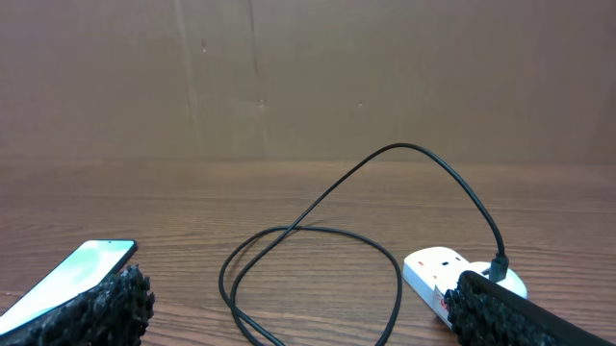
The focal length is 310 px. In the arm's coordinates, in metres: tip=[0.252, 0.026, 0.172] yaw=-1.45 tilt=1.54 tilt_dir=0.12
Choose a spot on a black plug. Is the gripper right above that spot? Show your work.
Black plug: pixel (499, 265)
Spot straight below the gripper: below the picture
Gap right in the picture ≈ 0.152 m
Gap up in the picture ≈ 0.122 m
Picture right, in the arm's axes = (cos(yaw), sin(yaw)) = (cos(-1.45), sin(-1.45)) = (0.121, -0.993)
Picture up, in the arm's axes = (-sin(yaw), cos(yaw)) = (0.993, 0.121)
Move = gap right × picture right + gap up × picture up = 0.152 × (0.121, -0.993) + 0.122 × (0.993, 0.121) = (0.140, -0.136) m
Goal = tip + move = (0.252, 0.026) + (0.140, -0.136) = (0.392, -0.110) m
Distance to move = √(0.140² + (-0.136)²) = 0.195 m
Lined up (within 0.02 m)? 0.195 ≥ 0.02, so no
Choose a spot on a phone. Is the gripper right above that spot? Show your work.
Phone: pixel (99, 258)
Spot straight below the gripper: below the picture
Gap right in the picture ≈ -0.262 m
Gap up in the picture ≈ 0.224 m
Picture right, in the arm's axes = (cos(yaw), sin(yaw)) = (cos(-1.45), sin(-1.45)) = (0.121, -0.993)
Picture up, in the arm's axes = (-sin(yaw), cos(yaw)) = (0.993, 0.121)
Move = gap right × picture right + gap up × picture up = -0.262 × (0.121, -0.993) + 0.224 × (0.993, 0.121) = (0.191, 0.287) m
Goal = tip + move = (0.252, 0.026) + (0.191, 0.287) = (0.443, 0.313) m
Distance to move = √(0.191² + 0.287²) = 0.345 m
Lined up (within 0.02 m)? 0.345 ≥ 0.02, so no
